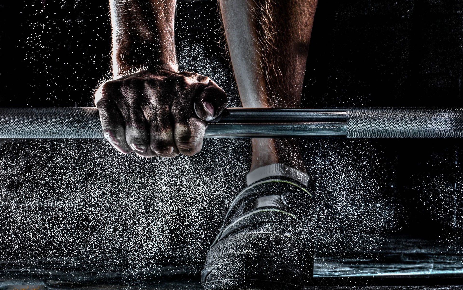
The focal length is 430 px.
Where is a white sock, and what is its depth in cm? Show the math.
Position in the image: (277, 172)
Edges: (248, 173), (308, 176)
Apparent size = sqrt((308 - 248)**2 + (176 - 173)**2) = 60 px
Physical size ~ 7.3 cm
Depth = focal length * physical size / apparent size = 430 * 7.3 / 60 = 52.3 cm
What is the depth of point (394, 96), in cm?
70.7
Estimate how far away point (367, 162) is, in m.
0.703
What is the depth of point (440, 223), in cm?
66.2
